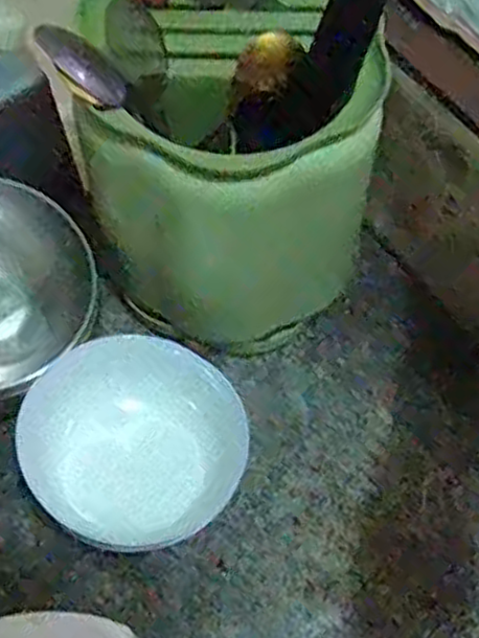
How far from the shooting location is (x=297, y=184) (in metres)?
0.55

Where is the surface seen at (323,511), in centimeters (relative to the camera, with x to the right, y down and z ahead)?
(6.2, 14.2, 54.3)

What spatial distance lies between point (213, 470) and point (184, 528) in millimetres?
43

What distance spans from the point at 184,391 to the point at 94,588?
15.0 centimetres

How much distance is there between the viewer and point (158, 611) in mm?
509

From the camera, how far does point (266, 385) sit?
0.58 m

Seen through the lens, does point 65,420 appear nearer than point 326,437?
Yes

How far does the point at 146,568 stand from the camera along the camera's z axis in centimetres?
52.3

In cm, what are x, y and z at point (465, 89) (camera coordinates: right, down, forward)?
(15.9, -15.9, 53.2)

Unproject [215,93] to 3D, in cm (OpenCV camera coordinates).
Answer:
(-1.3, -13.0, 45.3)

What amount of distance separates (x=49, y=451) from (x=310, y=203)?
252 millimetres

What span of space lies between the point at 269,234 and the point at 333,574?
25.1 centimetres

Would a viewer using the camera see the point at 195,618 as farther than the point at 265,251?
No

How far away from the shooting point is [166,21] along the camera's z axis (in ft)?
1.53

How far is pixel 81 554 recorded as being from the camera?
0.53 m

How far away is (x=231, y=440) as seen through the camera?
1.678 feet

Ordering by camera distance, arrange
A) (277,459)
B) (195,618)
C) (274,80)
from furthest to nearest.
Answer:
(277,459) > (195,618) > (274,80)

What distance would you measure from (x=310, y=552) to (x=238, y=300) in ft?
0.64

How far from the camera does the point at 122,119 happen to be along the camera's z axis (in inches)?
17.28

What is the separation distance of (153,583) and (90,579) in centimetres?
4.3

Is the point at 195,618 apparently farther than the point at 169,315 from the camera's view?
No

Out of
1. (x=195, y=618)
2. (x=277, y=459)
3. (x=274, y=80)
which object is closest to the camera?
(x=274, y=80)

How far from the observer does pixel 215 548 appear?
52.8 centimetres
